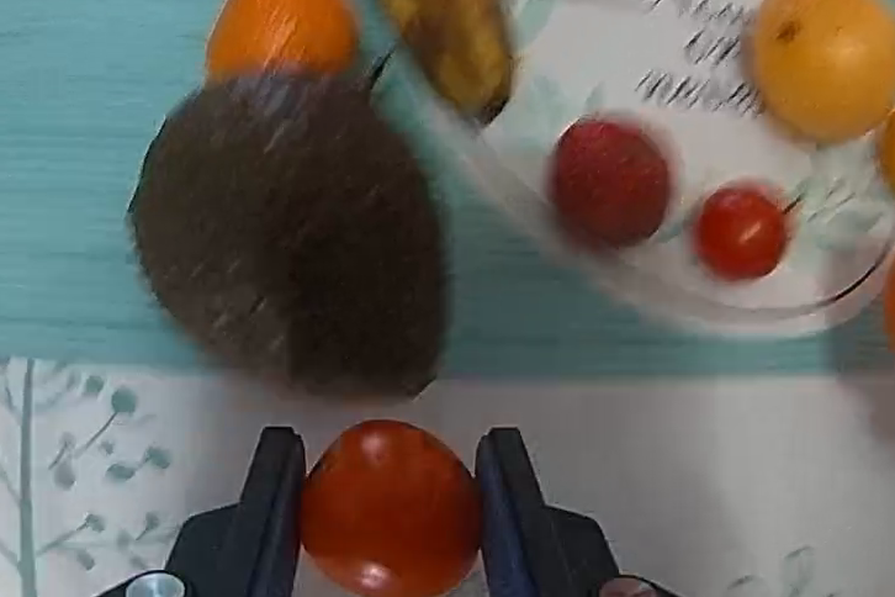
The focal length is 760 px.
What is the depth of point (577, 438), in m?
0.17
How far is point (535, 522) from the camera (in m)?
0.09
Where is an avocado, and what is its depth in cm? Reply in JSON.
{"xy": [295, 234], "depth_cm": 12.4}
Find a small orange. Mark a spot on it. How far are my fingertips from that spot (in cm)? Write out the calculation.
Where the fingertips would meet: at (376, 459), depth ~ 13.1 cm
Small orange: at (281, 25), depth ~ 16.8 cm
Forward = object depth - fingertip depth = 16.8 - 13.1 = 3.7 cm
Right of the fingertips ~ -2.2 cm
Down from the fingertips ~ -8.9 cm
Total distance = sqrt(forward**2 + right**2 + down**2) = sqrt(3.7**2 + (-2.2)**2 + (-8.9)**2) = 9.9 cm
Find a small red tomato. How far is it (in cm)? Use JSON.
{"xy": [388, 512], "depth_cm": 10.1}
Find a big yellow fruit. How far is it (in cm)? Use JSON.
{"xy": [829, 54], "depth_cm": 18.6}
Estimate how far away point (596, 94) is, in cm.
21.6
